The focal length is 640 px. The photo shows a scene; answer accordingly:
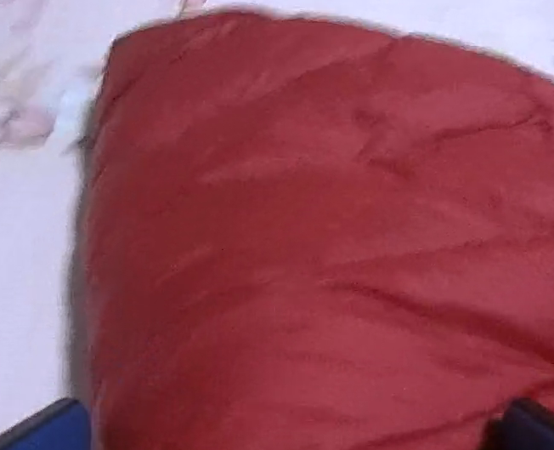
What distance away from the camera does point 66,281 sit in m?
0.245

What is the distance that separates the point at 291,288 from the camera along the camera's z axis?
0.163 m

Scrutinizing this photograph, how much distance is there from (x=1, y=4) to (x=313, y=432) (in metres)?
0.407

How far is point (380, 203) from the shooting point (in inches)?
7.22

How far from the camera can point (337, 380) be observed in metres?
0.141

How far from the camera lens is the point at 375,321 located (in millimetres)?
154

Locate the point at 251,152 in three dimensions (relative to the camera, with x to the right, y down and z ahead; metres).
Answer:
(-0.008, -0.023, 0.205)

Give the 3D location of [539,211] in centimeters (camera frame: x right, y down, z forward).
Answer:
(8.1, -0.5, 18.5)

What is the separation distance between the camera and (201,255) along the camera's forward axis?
0.579ft

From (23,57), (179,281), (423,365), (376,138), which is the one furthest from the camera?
(23,57)

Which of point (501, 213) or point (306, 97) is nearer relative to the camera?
point (501, 213)

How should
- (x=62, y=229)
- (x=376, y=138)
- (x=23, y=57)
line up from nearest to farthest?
1. (x=376, y=138)
2. (x=62, y=229)
3. (x=23, y=57)

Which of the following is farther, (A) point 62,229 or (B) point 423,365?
(A) point 62,229

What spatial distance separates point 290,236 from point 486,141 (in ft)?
0.264

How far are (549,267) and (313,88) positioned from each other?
0.345ft

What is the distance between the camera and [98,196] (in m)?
0.221

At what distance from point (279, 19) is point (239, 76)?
43 mm

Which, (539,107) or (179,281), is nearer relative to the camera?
(179,281)

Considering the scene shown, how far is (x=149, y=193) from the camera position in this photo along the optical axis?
0.670ft

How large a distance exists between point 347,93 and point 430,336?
103 mm

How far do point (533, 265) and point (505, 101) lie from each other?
8.5 centimetres

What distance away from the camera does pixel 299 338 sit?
0.495ft

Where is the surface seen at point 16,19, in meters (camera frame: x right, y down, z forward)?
(-0.180, -0.143, 0.398)
